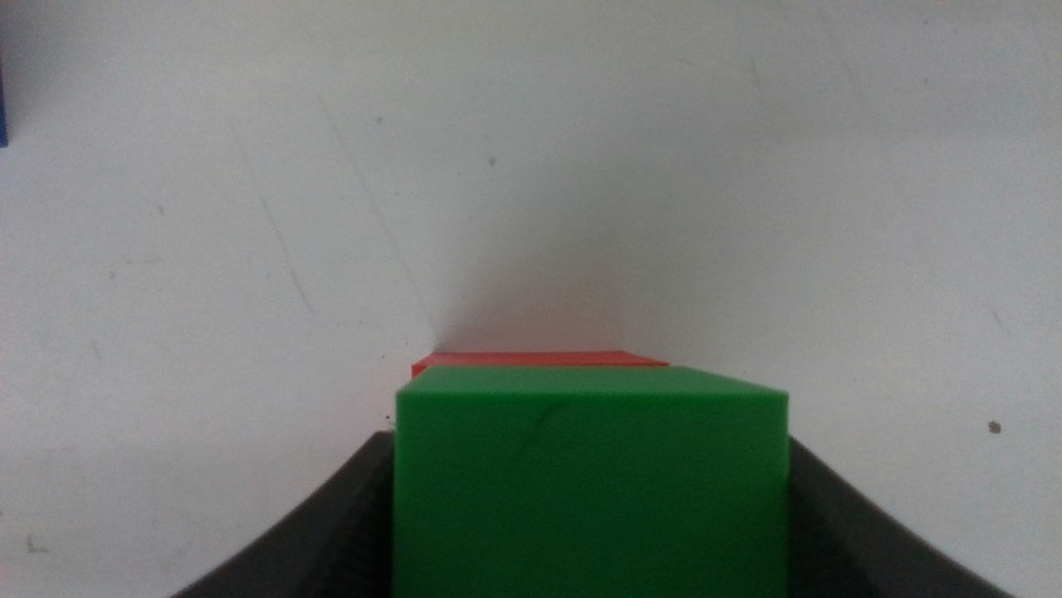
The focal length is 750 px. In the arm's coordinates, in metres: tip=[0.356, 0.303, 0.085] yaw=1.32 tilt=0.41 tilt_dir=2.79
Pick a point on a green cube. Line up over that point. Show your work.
Green cube: pixel (591, 482)
Going straight down, the gripper lands at: (573, 497)
Offset right in the image ≈ 0.000 m
Offset up in the image ≈ 0.006 m
Image right, in the arm's axes = (cos(yaw), sin(yaw)) = (cos(1.32), sin(1.32)) = (0.248, 0.969)
Image up, in the arm's axes = (-sin(yaw), cos(yaw)) = (-0.969, 0.248)
Move = offset right × image right + offset up × image up = 0.000 × (0.248, 0.969) + 0.006 × (-0.969, 0.248) = (-0.006, 0.001) m
Goal = tip + move = (0.356, 0.303) + (-0.006, 0.001) = (0.350, 0.304) m
Length of the move = √((-0.006)² + 0.001²) = 0.006 m
Lined up before moving (within 0.02 m)? 0.006 < 0.02, so yes
